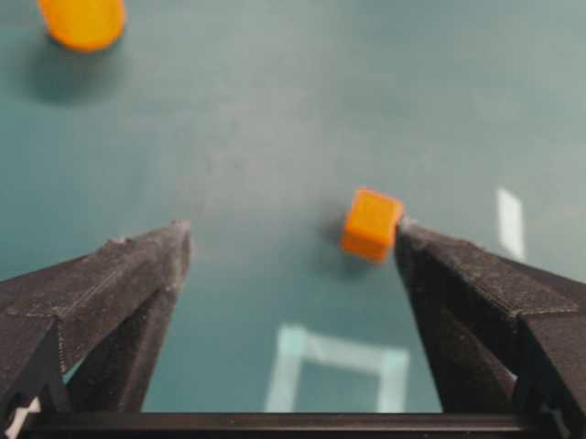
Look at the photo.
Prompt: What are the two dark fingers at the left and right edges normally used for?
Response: Gripping and picking up objects

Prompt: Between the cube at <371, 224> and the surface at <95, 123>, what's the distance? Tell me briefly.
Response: Going straight from the cube at <371, 224> to the surface at <95, 123> covers 0.185 m.

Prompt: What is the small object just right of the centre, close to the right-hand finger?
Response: An orange cube

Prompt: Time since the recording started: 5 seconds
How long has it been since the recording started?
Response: 5 seconds

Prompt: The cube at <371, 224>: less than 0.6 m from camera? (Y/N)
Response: Y

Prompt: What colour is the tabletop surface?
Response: Dull blue-green

